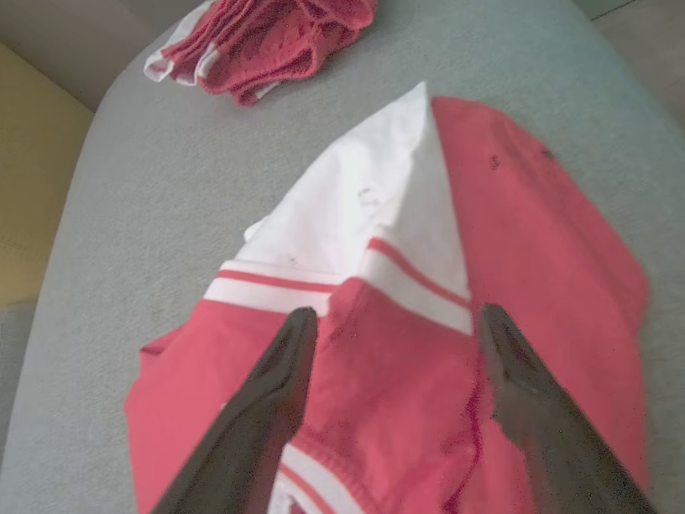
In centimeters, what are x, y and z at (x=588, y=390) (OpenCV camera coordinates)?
(8.1, 4.4, 12.6)

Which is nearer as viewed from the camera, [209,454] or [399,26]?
[209,454]

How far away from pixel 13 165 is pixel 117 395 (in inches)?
15.79

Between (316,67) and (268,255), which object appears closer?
(268,255)

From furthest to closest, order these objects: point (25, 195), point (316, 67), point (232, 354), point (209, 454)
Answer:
point (25, 195), point (316, 67), point (232, 354), point (209, 454)

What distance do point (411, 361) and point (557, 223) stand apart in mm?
83

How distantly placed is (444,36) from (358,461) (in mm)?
274

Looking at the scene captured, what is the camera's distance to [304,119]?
0.299 meters

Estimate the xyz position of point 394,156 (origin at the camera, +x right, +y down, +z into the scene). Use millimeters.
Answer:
(22, -42, 168)

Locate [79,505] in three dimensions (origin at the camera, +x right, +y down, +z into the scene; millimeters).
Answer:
(-147, 140, 243)

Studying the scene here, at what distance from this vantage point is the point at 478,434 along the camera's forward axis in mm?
132

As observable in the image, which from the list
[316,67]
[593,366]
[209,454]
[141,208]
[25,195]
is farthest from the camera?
[25,195]

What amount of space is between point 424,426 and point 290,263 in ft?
0.275

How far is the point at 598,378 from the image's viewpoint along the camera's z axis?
12.7 cm

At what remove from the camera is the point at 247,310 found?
0.564ft

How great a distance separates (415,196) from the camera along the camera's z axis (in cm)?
15.2

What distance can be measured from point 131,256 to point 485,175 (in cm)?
28.0

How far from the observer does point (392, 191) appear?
0.156 meters

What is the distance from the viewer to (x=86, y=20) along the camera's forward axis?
2.012 feet

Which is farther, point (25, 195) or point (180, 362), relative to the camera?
point (25, 195)

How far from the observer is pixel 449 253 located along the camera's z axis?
5.83 inches

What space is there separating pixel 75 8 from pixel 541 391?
769 mm

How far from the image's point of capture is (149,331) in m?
0.277
